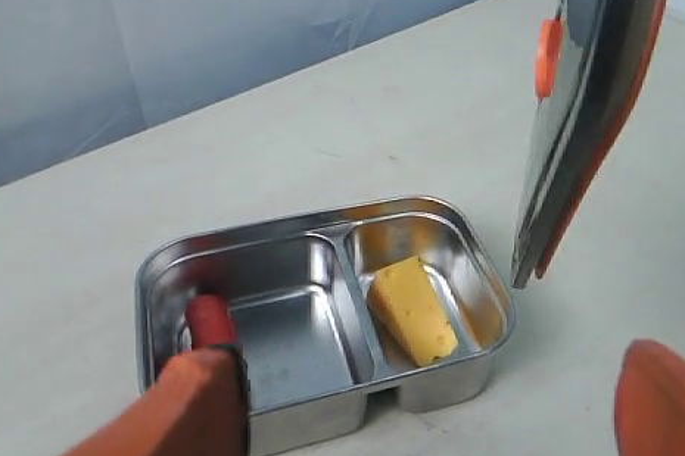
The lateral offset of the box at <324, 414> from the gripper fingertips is 5.8 centimetres left.
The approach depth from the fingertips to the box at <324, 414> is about 23.6 centimetres.
